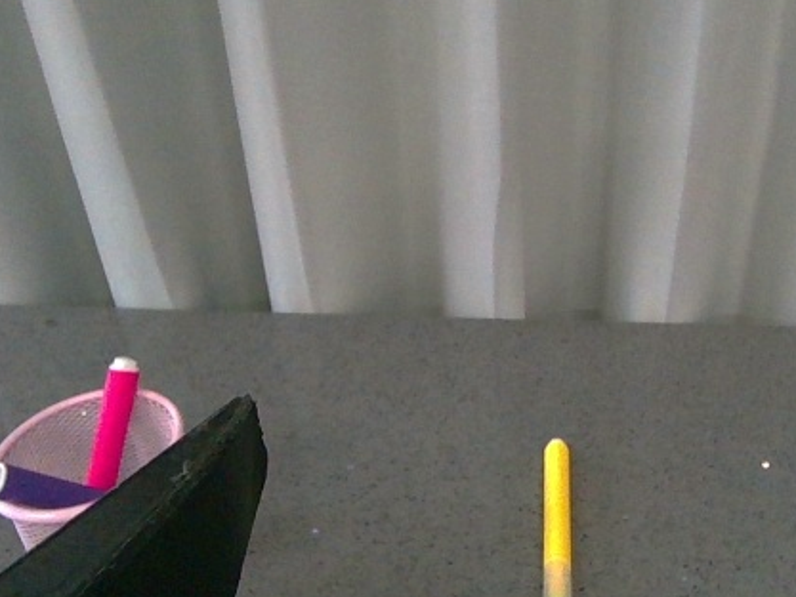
[request] What is the distance that the fingertips are from the pink pen at 125,372?
[reply] 359 mm away.
[request] Can you tell me how I should move the hand, sideways, vertically and forward or back, to get to the purple pen at 0,481?
[reply] 230 mm to the left, 185 mm down and 161 mm forward to get there.
